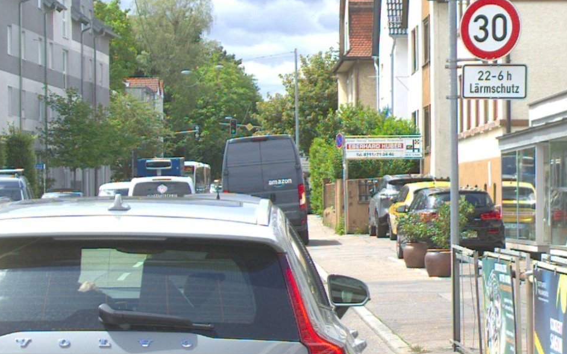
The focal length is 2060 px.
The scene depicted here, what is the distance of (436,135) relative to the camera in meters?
64.3

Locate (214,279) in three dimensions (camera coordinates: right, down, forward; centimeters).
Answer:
(-25, 37, 757)

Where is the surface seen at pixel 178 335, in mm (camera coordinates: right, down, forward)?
(-398, 595, 7790)

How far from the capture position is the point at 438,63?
68.1 m

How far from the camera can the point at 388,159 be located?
65451 millimetres

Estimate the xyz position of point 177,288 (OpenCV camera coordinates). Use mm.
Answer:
(-409, 426, 7955)

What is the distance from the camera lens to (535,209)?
4028 cm

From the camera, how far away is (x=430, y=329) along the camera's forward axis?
2177 centimetres

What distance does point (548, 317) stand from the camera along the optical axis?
13.6m

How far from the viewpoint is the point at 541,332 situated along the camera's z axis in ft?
45.9

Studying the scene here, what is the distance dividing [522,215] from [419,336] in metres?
22.5

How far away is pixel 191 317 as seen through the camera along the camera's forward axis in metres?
7.95

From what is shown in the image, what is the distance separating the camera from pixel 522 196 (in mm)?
42965
